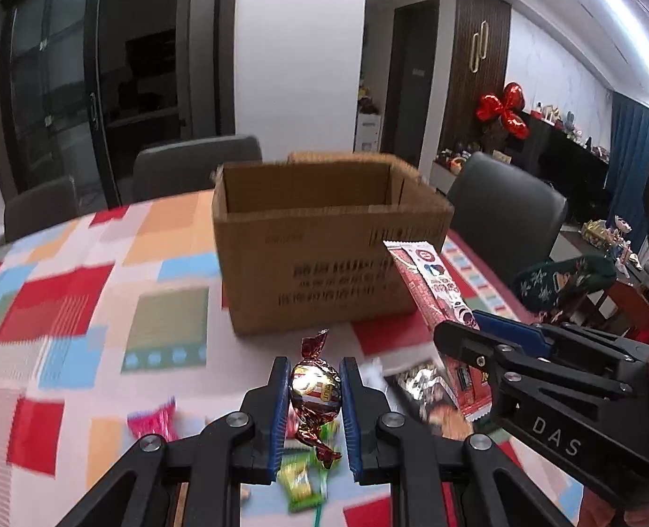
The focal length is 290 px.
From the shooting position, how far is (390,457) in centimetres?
6.3

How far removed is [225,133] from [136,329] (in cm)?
118.6

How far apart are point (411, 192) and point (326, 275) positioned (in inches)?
6.42

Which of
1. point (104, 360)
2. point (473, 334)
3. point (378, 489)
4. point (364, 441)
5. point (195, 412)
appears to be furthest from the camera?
point (104, 360)

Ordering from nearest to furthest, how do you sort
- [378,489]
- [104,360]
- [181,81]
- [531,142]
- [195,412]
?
[378,489], [195,412], [104,360], [181,81], [531,142]

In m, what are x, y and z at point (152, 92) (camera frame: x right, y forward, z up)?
(-1.870, 2.382, 1.980)

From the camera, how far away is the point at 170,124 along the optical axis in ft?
8.387

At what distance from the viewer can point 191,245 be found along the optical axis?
0.450 meters

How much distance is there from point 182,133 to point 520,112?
294.3 cm

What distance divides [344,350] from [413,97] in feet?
11.473

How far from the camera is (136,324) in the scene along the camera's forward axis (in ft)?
1.000

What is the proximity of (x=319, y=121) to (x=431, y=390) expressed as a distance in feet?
4.451

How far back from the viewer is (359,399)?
0.289 feet

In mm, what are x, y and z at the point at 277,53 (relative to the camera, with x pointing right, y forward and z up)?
(-198, 1053, 968)

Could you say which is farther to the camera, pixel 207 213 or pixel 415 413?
pixel 207 213

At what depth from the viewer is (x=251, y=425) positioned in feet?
0.231

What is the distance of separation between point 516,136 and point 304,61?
204.3cm

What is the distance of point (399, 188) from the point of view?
0.371 metres

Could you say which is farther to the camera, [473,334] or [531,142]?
[531,142]

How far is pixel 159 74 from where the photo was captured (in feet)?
7.537

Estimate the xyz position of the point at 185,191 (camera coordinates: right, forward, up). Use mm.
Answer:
(-366, 693, 199)

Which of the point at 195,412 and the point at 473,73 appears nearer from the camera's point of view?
the point at 195,412

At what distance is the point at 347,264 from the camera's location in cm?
27.6
